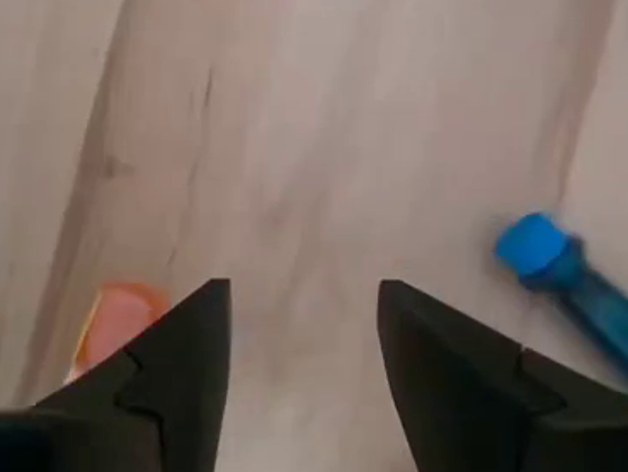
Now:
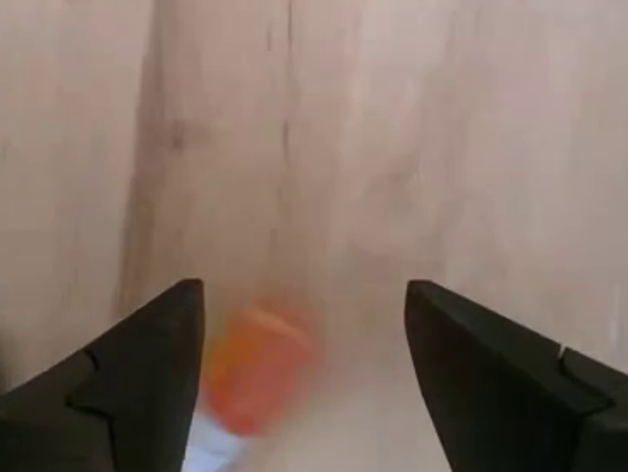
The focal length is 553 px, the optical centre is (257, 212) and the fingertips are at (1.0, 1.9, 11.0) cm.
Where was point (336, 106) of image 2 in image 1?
[233, 159]
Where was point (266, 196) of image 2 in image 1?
[171, 222]
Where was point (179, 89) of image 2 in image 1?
[116, 131]
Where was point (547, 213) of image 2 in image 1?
[382, 257]
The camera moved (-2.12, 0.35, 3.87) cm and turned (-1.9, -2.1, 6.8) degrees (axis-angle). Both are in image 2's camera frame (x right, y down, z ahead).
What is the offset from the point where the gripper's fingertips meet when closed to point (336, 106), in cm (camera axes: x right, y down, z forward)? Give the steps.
In image 1: (233, 159)
Lens distortion: small
With the camera's turn undone = (233, 159) rotated by (1.9, 2.1, -6.8) degrees = (246, 143)
Disparity in x = 246 - 336 = -90 px
Pixels from centre = 246 - 257 = -11 px
Depth = (focal length × move right - pixels from centre × move ahead) / disparity = (553 × (-2.12) - (-11) × 3.87) / (-90) = (-1172.36 - (-42.57)) / (-90) = -1129.79 / (-90) = 12.6 cm
Right of the camera = (x - centre x) × depth / focal length = (336 - 257) × 12.6 / 553 = 1.8 cm
Down from the camera = (y - centre y) × depth / focal length = (106 - 212) × 12.6 / 553 = -2.4 cm
Offset = (right, down, depth) - fingertips = (1.8, -2.4, 12.6) - (1.0, 1.9, 11.0) = (0.8, -4.3, 1.6) cm
Between the fingers? no
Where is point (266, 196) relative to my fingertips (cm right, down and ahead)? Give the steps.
In image 1: (171, 222)
Lens distortion: small
With the camera's turn undone = (171, 222) rotated by (1.9, 2.1, -6.8) degrees = (192, 213)
Disparity in x = 192 - 266 = -74 px
Pixels from centre = 192 - 257 = -65 px
Depth = (focal length × move right - pixels from centre × move ahead) / disparity = (553 × (-2.12) - (-65) × 3.87) / (-74) = (-1172.36 - (-251.55)) / (-74) = -920.81 / (-74) = 12.4 cm
Right of the camera = (x - centre x) × depth / focal length = (266 - 257) × 12.4 / 553 = 0.2 cm
Down from the camera = (y - centre y) × depth / focal length = (196 - 212) × 12.4 / 553 = -0.4 cm
Offset = (right, down, depth) - fingertips = (0.2, -0.4, 12.4) - (1.0, 1.9, 11.0) = (-0.8, -2.3, 1.4) cm
Between the fingers? no
